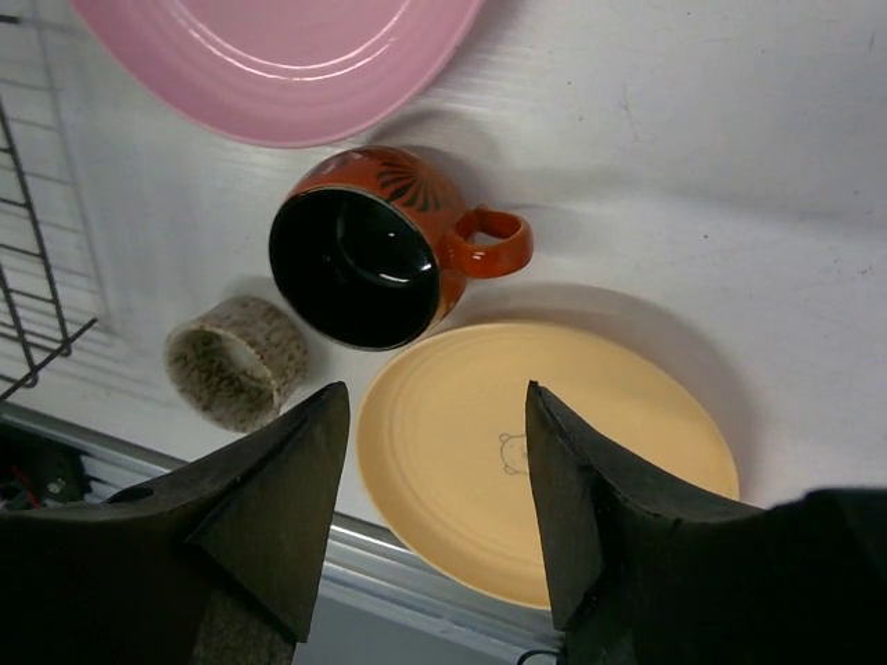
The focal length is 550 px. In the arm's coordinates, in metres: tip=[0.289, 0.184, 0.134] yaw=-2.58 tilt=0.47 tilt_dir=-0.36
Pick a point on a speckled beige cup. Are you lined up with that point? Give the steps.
Speckled beige cup: at (236, 360)
Where the gripper would land: (522, 246)
Error right in the picture ≈ -0.170 m
Error up in the picture ≈ -0.088 m
Picture right, in the arm's axes = (cos(yaw), sin(yaw)) = (cos(-2.58), sin(-2.58)) = (-0.846, -0.533)
Picture up, in the arm's axes = (-sin(yaw), cos(yaw)) = (0.533, -0.846)
Move = error right × picture right + error up × picture up = -0.170 × (-0.846, -0.533) + (-0.088) × (0.533, -0.846) = (0.097, 0.165) m
New position = tip + move = (0.289, 0.184) + (0.097, 0.165) = (0.386, 0.349) m
Distance to move = √(0.097² + 0.165²) = 0.191 m
Lined up (within 0.02 m)? 0.191 ≥ 0.02, so no
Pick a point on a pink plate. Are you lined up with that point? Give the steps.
Pink plate: at (269, 72)
Where the gripper would land: (522, 246)
Error right in the picture ≈ -0.112 m
Error up in the picture ≈ 0.073 m
Picture right, in the arm's axes = (cos(yaw), sin(yaw)) = (cos(-2.58), sin(-2.58)) = (-0.846, -0.533)
Picture up, in the arm's axes = (-sin(yaw), cos(yaw)) = (0.533, -0.846)
Move = error right × picture right + error up × picture up = -0.112 × (-0.846, -0.533) + 0.073 × (0.533, -0.846) = (0.134, -0.002) m
New position = tip + move = (0.289, 0.184) + (0.134, -0.002) = (0.423, 0.182) m
Distance to move = √(0.134² + (-0.002)²) = 0.134 m
Lined up (within 0.02 m)? 0.134 ≥ 0.02, so no
